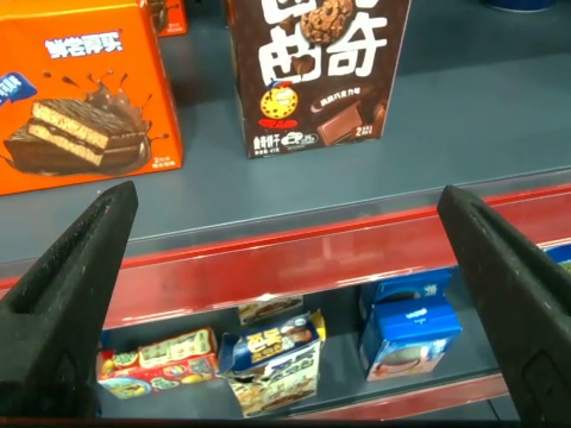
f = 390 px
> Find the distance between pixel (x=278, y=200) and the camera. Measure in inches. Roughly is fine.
Pixel (x=278, y=200) is at a depth of 9 inches.
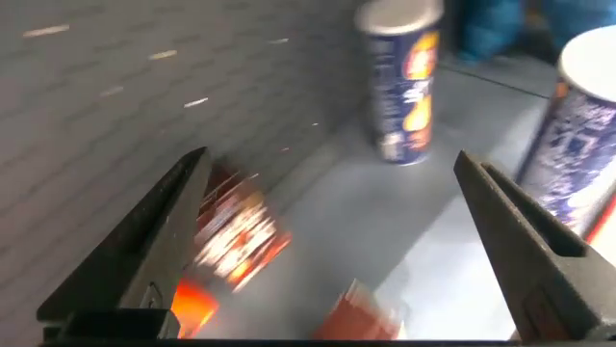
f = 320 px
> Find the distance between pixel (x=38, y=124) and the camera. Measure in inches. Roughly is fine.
Pixel (x=38, y=124) is at a depth of 8 inches.
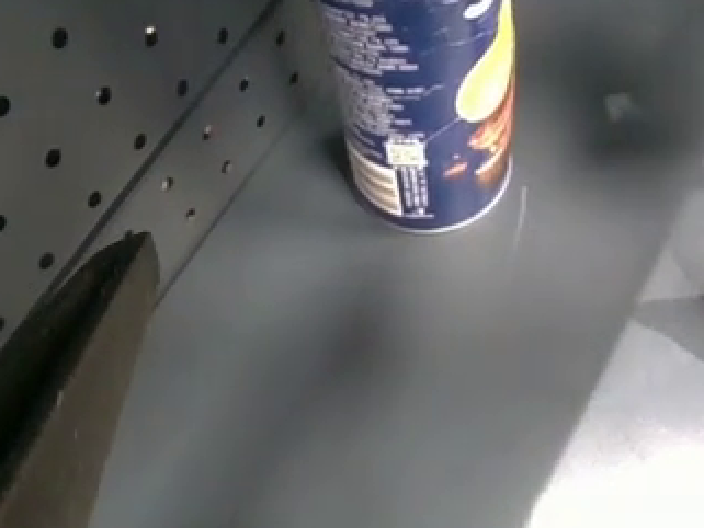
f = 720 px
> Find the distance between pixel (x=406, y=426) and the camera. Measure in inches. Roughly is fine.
Pixel (x=406, y=426) is at a depth of 10 inches.
